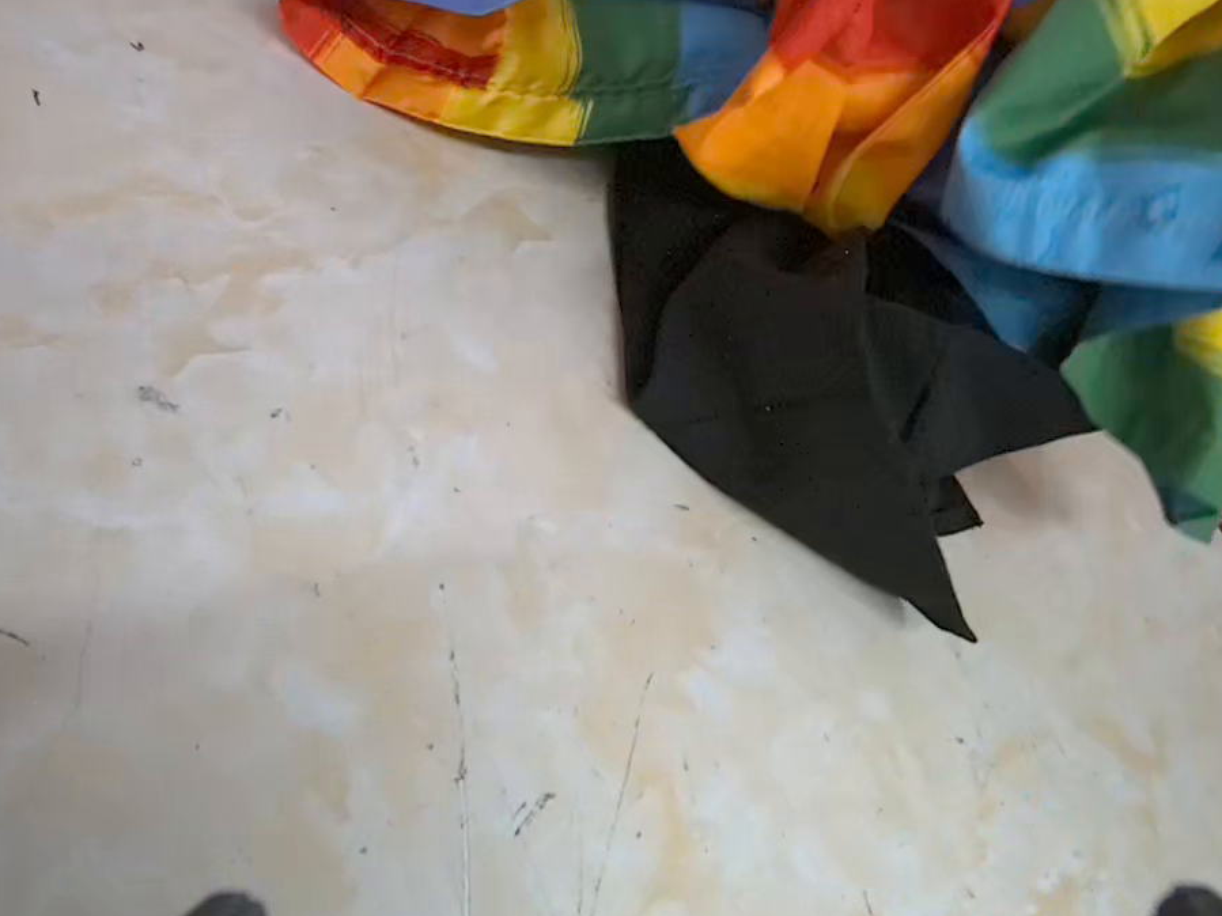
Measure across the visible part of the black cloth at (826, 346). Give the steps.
Actual size ≈ 12.6 cm
Edge pixels: (734, 498), (897, 230)
Size in pixels = √((897 − 734)² + (498 − 230)²) = 314 px
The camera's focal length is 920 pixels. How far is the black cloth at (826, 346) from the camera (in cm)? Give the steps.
Distance = focal length × actual size ÷ size in pixels = 920 × 12.6 ÷ 314 = 36.9 cm
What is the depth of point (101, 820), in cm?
19.9
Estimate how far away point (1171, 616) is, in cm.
54.9
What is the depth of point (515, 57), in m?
0.38
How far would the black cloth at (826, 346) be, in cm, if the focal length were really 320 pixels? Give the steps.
Distance = focal length × actual size ÷ size in pixels = 320 × 12.6 ÷ 314 = 12.8 cm
